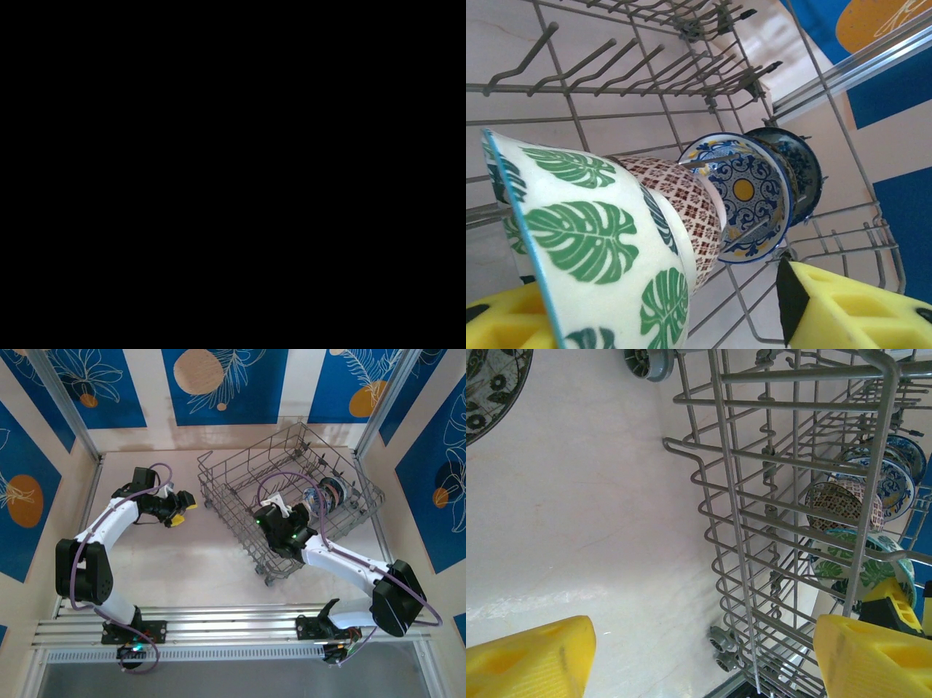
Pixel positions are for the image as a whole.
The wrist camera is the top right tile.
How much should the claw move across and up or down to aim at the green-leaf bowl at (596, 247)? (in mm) 24 to the left / 28 up
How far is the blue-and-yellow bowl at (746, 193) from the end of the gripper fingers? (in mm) 207
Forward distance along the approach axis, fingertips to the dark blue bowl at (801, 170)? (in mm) 204
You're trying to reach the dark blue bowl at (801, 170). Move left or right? right
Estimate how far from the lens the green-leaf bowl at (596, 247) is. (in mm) 65
